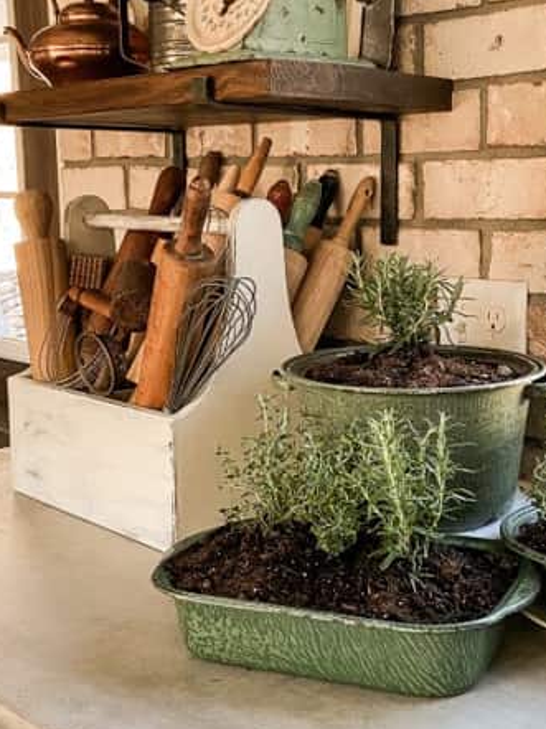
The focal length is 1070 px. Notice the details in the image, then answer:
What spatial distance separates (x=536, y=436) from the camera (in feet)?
4.13

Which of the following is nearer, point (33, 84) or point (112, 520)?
point (112, 520)

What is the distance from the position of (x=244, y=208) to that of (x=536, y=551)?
511 millimetres

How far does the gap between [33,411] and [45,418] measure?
0.03 m

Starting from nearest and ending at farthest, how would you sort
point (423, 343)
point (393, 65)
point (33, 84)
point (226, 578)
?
point (226, 578) → point (423, 343) → point (393, 65) → point (33, 84)

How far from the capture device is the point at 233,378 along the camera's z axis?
120 cm

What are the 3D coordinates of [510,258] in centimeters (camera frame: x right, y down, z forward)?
(28, -12, 123)

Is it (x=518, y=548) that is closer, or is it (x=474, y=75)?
(x=518, y=548)

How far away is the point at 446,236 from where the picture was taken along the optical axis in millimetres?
1292

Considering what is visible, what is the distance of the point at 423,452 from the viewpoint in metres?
0.87

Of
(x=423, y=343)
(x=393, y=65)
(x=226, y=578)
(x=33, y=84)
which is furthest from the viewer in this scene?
(x=33, y=84)

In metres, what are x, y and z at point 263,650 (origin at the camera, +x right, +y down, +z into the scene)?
(-0.01, 0.23, 0.88)

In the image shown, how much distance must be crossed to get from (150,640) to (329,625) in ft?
0.68

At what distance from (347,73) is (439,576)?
55 cm

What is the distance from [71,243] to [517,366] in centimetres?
73

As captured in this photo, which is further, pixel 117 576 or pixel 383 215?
pixel 383 215

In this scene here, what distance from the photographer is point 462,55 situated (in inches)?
48.9

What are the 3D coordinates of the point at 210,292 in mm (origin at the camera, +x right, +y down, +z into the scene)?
(-69, -81, 1210)

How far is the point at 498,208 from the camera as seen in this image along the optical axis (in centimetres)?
123

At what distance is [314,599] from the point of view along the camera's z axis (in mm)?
861

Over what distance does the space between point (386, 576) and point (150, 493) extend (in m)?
0.40

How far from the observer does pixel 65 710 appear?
850 millimetres

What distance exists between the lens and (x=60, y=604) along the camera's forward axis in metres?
1.06
